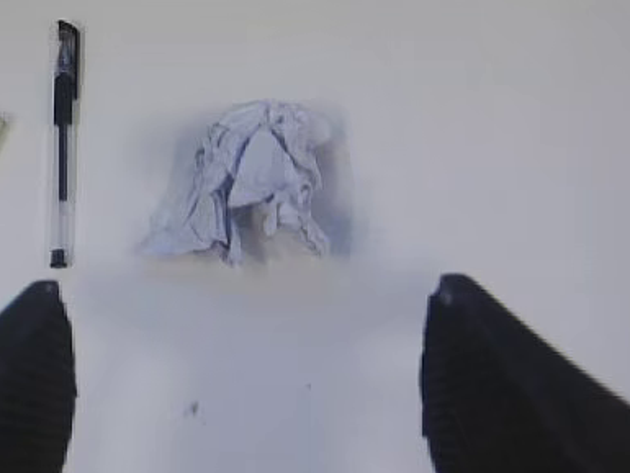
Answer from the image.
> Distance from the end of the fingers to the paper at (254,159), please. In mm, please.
Roughly 267 millimetres.
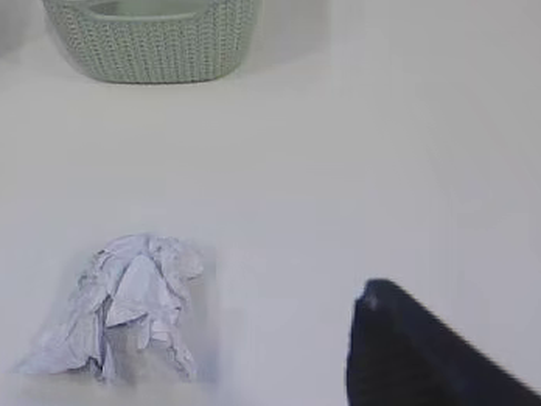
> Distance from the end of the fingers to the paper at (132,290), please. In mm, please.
Roughly 285 millimetres.
